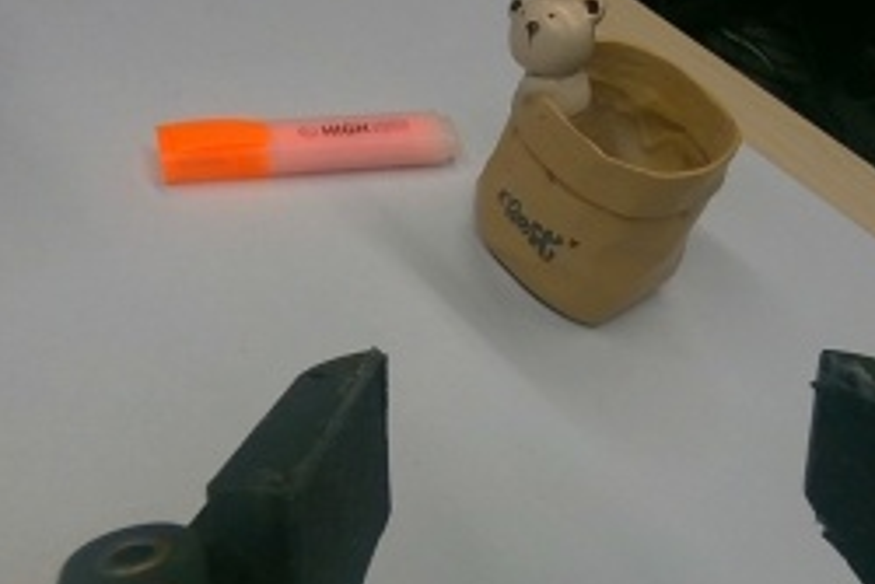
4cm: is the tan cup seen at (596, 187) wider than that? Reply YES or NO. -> YES
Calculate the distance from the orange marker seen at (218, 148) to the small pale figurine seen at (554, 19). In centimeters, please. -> around 14.1cm
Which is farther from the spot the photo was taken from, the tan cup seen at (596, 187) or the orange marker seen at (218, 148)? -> the orange marker
